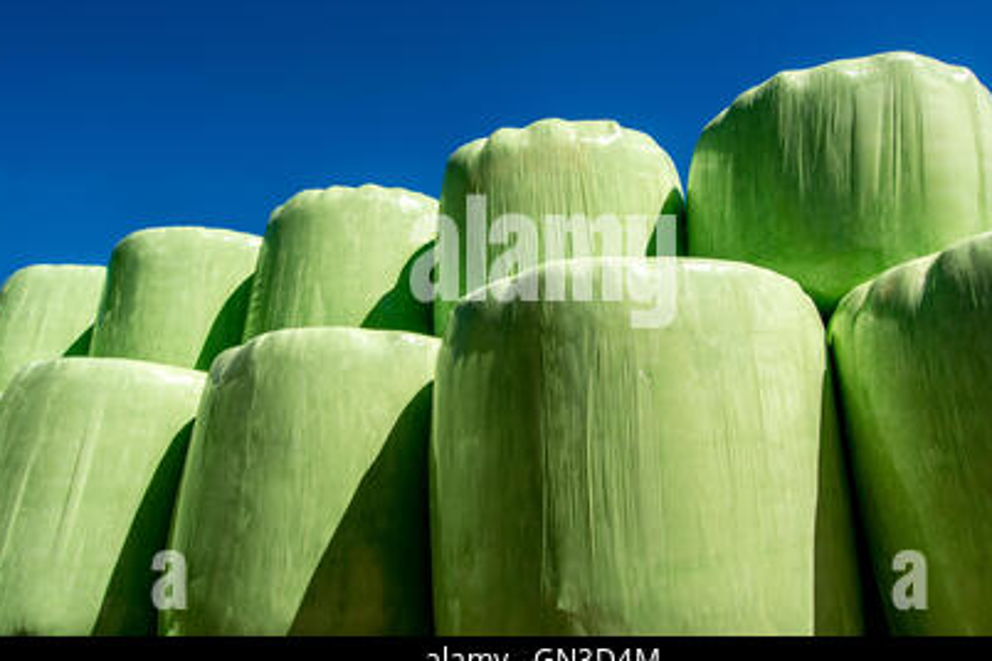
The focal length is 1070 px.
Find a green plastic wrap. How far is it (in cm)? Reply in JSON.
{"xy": [640, 462], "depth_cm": 319.4}
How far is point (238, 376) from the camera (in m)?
3.94
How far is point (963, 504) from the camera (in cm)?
316.5
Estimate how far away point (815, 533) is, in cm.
328.4
